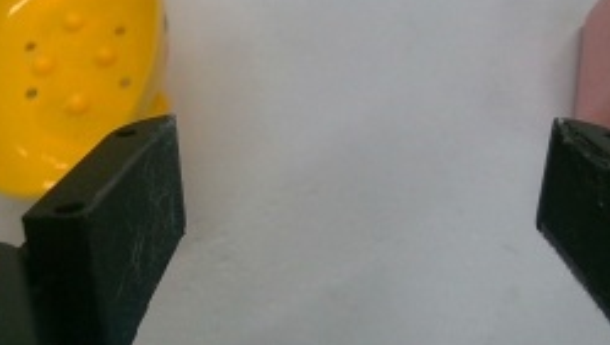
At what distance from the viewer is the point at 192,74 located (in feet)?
0.73

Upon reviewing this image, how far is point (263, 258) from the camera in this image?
19.1cm

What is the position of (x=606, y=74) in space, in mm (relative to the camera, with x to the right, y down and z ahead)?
(117, -38, 199)

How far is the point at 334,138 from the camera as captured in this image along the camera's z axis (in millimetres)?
214

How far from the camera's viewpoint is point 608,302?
0.09 meters

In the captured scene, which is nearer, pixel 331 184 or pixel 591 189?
pixel 591 189

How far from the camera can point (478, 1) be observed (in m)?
0.25

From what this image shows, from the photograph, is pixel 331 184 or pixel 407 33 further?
pixel 407 33

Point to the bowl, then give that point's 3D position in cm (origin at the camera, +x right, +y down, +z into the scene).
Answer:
(35,18), at (-9.9, -5.7, 19.9)

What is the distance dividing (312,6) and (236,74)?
51 mm

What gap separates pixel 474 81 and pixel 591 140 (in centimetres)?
14.3

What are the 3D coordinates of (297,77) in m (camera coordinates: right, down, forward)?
(-0.003, -0.040, 0.224)

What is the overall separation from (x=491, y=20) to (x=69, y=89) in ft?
0.60

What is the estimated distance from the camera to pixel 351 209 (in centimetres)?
20.1

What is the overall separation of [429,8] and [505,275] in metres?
0.13

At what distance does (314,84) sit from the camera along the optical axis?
0.22m

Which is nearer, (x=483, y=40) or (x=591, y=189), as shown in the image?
(x=591, y=189)

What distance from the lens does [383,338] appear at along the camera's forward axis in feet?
0.60
